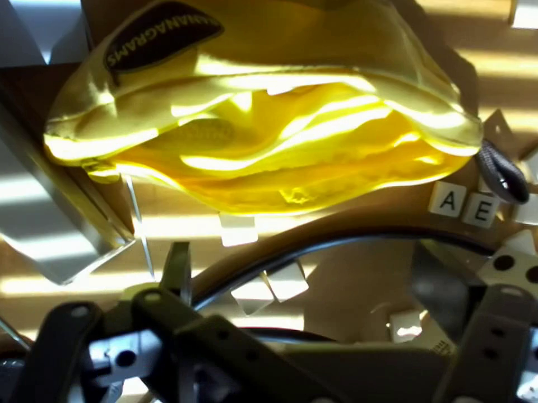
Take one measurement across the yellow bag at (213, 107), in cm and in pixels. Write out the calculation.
Real size ≈ 17.2 cm
Endpoints: (52, 107), (460, 107)
Size in the image = 460 - 52 = 408 px
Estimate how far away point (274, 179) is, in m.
0.211
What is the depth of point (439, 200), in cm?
23.5
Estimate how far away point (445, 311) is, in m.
0.136
